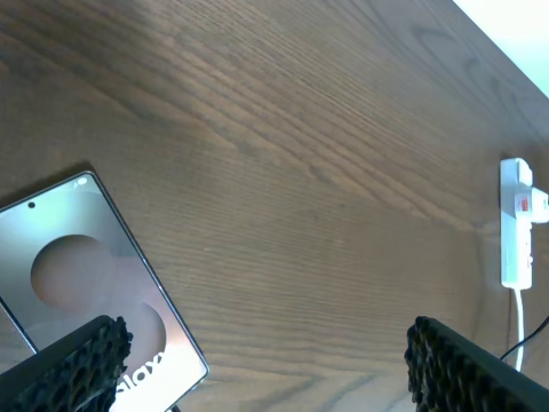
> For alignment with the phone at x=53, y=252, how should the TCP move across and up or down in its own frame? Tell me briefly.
Go 126 millimetres to the left and 48 millimetres down.
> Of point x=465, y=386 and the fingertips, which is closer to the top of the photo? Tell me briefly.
The fingertips are closer to the top edge than point x=465, y=386.
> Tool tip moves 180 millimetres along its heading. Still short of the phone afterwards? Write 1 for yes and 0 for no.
0
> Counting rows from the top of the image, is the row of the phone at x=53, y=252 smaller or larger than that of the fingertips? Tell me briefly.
The row number is smaller for the phone at x=53, y=252.
